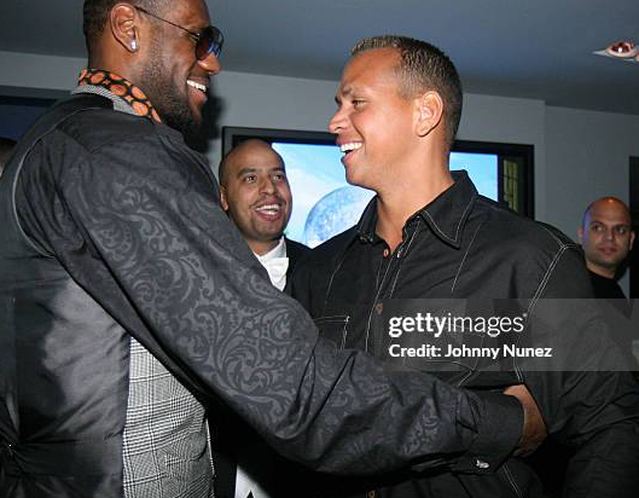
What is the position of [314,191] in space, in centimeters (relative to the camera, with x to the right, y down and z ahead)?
(-5, -54, 532)

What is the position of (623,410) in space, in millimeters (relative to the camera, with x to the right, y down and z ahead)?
(708, 375, 1332)

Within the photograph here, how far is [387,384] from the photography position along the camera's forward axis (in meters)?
1.07

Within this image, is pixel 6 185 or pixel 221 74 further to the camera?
pixel 221 74

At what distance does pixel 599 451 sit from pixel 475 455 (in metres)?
0.36

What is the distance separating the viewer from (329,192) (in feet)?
17.6

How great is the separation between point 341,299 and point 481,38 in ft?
10.5

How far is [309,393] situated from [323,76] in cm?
452

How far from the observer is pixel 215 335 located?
101 centimetres

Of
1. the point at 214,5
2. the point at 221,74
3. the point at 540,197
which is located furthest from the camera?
the point at 540,197

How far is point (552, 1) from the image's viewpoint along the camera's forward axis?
3558 mm

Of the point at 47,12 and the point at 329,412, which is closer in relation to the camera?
the point at 329,412

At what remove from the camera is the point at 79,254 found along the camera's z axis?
3.52 feet

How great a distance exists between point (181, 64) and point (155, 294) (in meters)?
0.72

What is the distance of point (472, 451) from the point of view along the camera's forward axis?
115 centimetres

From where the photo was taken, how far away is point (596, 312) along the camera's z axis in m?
1.40

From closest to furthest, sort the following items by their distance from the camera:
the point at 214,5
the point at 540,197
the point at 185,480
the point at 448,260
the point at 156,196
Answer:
the point at 156,196, the point at 185,480, the point at 448,260, the point at 214,5, the point at 540,197

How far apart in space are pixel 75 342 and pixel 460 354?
0.94m

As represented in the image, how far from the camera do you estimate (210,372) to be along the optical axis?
1016 mm

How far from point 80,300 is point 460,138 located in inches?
204

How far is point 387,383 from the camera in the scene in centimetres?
108

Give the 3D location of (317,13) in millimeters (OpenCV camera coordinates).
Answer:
(-17, -1557, 3703)

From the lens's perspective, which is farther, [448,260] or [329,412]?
[448,260]
